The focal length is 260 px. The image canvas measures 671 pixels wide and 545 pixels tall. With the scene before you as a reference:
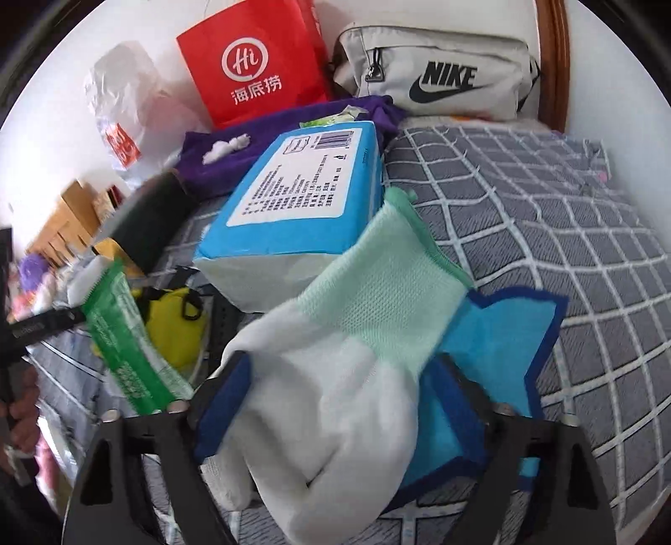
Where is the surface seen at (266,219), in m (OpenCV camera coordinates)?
(-0.037, -0.032, 0.120)

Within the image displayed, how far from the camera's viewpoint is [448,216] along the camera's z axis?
17.5cm

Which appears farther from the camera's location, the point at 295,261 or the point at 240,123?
the point at 240,123

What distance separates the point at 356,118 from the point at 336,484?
349mm

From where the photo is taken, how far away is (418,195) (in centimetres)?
19.7

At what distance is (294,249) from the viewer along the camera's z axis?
106 millimetres

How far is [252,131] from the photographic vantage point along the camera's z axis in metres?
0.371

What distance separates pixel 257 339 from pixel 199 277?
0.406 feet

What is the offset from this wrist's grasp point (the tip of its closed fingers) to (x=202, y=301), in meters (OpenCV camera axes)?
(-0.096, -0.025, 0.030)

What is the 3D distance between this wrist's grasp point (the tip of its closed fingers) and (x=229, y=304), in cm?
8.7

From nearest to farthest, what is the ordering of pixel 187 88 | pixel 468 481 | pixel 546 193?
1. pixel 468 481
2. pixel 546 193
3. pixel 187 88

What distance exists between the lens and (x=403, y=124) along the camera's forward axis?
1.028ft

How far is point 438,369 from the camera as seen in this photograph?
0.097 meters

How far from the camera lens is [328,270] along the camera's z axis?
0.104m

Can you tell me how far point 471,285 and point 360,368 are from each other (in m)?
0.077

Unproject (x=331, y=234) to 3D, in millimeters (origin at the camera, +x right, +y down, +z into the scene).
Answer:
(-4, -21, 107)

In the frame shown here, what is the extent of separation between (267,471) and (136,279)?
0.814 feet

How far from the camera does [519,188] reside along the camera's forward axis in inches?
7.15

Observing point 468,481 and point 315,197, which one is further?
point 315,197

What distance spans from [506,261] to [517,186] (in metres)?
0.111

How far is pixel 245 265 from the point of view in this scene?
115 mm

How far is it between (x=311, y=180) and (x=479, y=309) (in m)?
0.115

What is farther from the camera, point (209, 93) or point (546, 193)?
point (209, 93)

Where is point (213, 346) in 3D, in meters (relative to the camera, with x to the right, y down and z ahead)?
(-0.080, 0.038, 0.145)

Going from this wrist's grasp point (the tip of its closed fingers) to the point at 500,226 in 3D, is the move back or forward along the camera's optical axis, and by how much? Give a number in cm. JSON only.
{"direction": "forward", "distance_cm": 2.3}

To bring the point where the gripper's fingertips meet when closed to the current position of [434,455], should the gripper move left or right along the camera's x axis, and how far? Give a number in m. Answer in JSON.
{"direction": "right", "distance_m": 0.038}

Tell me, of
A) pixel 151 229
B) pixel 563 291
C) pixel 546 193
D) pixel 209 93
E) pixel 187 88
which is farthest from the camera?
pixel 187 88
